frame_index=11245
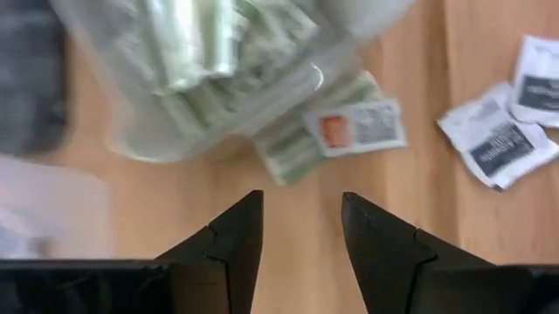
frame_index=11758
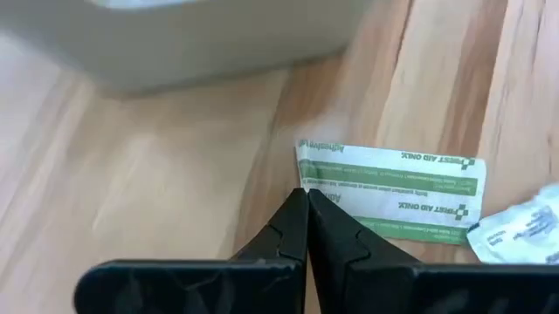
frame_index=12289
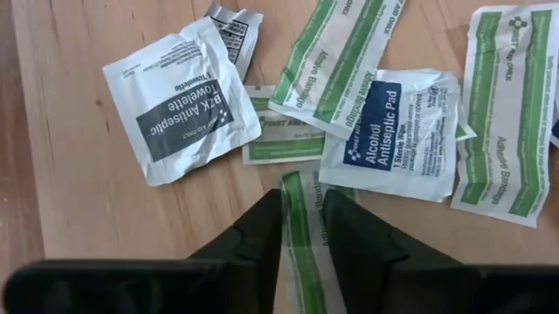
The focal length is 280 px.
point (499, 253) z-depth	10.7 centimeters
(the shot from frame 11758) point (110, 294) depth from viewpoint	3.4 centimeters
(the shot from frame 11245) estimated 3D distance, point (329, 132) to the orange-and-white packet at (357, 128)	1.8 centimeters
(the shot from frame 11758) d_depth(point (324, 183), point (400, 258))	6.2 centimeters
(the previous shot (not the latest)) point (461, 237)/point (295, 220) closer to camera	point (295, 220)
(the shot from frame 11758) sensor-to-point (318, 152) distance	12.5 centimeters
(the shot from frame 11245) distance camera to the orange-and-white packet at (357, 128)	18.0 centimeters
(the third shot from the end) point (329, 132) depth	18.1 centimeters
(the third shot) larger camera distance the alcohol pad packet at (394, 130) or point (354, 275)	the alcohol pad packet at (394, 130)
